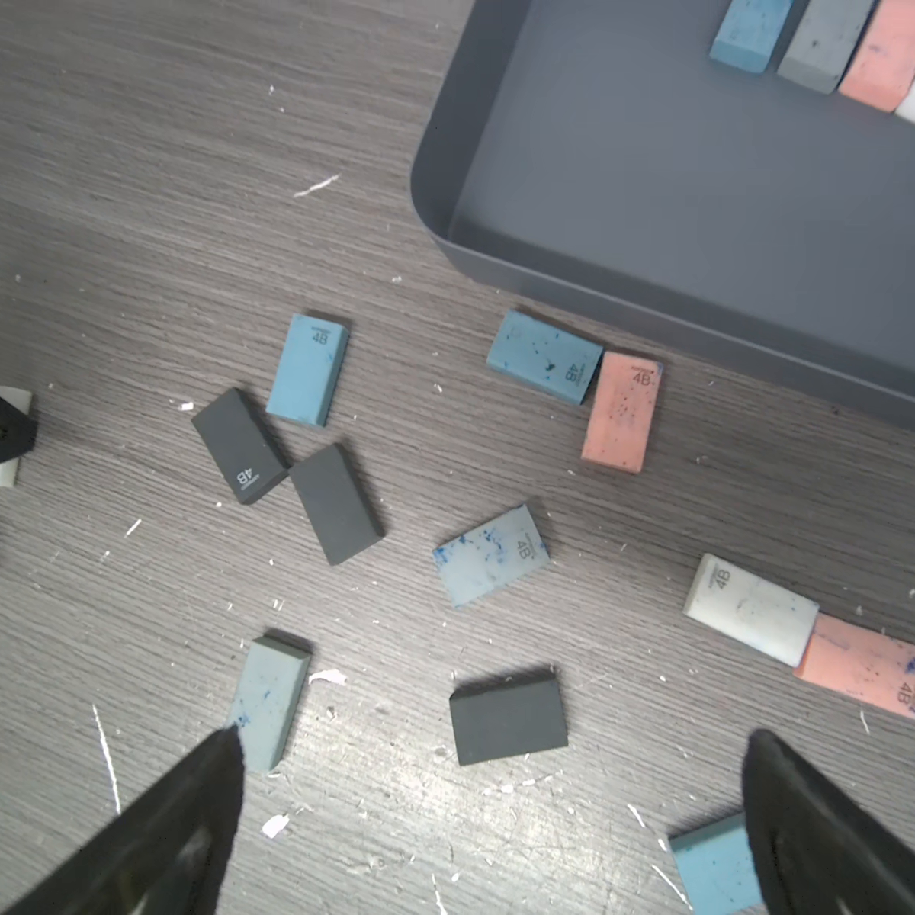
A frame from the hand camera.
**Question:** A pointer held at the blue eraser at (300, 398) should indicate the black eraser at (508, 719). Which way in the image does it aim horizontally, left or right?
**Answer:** Right

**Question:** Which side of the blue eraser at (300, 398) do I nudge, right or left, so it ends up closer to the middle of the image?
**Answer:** Left

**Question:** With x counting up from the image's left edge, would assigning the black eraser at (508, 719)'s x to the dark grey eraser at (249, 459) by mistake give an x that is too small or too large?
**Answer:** Too large

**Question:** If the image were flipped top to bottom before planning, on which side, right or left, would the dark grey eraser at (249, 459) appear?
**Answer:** Left

